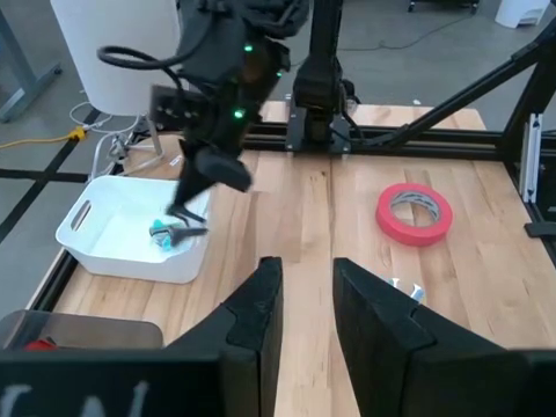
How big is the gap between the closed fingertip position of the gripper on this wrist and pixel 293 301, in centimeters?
43.0

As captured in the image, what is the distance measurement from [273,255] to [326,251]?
0.081m

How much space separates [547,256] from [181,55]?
0.593 m

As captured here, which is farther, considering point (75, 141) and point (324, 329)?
point (75, 141)

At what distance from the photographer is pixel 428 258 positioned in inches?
22.56

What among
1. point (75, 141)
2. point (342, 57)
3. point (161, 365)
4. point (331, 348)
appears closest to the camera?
point (161, 365)

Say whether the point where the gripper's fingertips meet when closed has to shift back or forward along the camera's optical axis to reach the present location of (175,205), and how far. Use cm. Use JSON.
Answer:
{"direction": "forward", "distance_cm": 34.7}

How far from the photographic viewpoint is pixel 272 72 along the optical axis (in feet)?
1.275

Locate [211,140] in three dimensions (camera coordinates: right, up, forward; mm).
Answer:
(-70, 71, 394)

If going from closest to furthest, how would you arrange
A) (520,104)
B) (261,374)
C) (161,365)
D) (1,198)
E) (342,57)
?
1. (161,365)
2. (261,374)
3. (520,104)
4. (1,198)
5. (342,57)

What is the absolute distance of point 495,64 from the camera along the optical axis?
276.3 cm

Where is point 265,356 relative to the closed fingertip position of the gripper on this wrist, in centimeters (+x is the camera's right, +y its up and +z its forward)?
(-1.1, -0.6, -4.4)

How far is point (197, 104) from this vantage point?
378mm

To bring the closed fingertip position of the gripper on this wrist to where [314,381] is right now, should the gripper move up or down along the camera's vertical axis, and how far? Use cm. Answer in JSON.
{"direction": "down", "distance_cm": 18.9}

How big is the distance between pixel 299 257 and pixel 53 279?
0.362m

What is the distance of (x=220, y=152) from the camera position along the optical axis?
377 millimetres

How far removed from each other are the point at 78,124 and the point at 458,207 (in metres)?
2.382

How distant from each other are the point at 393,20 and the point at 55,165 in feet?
9.758

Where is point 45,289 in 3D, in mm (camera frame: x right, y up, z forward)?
(-331, -114, 525)

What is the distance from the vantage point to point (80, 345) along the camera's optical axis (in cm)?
43.9

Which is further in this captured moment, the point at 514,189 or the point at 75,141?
the point at 75,141

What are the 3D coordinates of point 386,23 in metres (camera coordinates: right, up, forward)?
(0.953, 1.628, 3.307)

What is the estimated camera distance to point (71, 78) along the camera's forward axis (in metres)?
2.798

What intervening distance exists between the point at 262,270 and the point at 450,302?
50.3 cm

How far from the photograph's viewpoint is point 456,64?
275.9cm

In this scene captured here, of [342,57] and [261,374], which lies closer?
[261,374]

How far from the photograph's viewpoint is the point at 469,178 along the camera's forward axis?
69.6 centimetres
